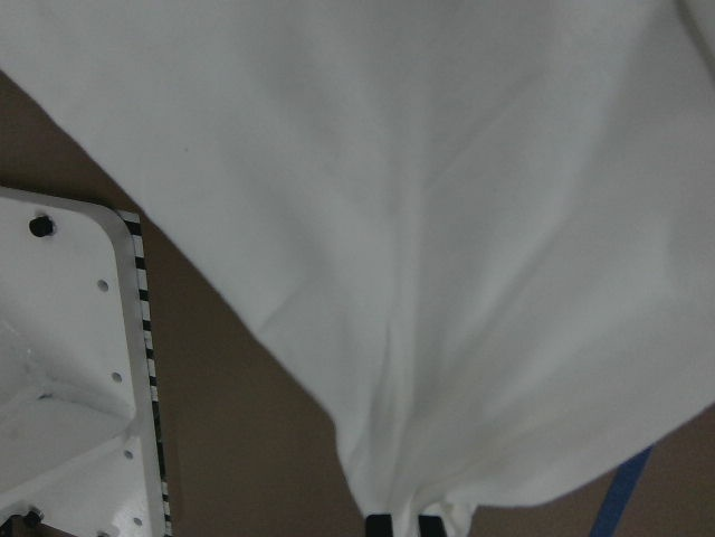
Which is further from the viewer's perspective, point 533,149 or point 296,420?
point 296,420

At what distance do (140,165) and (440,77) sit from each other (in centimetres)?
14.6

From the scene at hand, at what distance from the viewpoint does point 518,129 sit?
0.649ft

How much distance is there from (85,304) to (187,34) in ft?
0.52

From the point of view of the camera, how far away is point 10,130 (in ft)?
0.86

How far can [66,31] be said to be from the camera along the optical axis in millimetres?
231

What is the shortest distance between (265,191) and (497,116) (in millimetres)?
105

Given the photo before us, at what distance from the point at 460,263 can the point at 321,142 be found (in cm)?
7.8

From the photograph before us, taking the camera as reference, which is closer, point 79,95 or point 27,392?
point 79,95

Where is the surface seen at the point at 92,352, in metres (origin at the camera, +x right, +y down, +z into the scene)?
(-0.155, 0.050, 0.300)

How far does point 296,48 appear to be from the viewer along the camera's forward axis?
20.6 cm

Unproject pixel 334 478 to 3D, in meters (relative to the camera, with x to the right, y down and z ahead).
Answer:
(-0.014, 0.120, 0.292)

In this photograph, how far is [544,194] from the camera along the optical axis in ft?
0.66

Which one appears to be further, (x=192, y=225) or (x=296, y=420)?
(x=296, y=420)

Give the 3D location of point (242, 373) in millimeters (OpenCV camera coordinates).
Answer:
(-63, 58, 281)

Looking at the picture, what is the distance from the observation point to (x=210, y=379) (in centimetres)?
29.0

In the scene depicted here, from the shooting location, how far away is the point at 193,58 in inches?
8.61

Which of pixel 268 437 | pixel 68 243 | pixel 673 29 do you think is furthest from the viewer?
pixel 268 437

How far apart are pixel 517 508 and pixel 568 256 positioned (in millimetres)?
141

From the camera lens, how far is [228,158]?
0.23m

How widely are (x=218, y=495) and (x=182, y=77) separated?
247 millimetres

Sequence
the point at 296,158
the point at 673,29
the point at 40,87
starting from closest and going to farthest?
the point at 673,29 < the point at 296,158 < the point at 40,87

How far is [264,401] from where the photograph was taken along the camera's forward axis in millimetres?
285
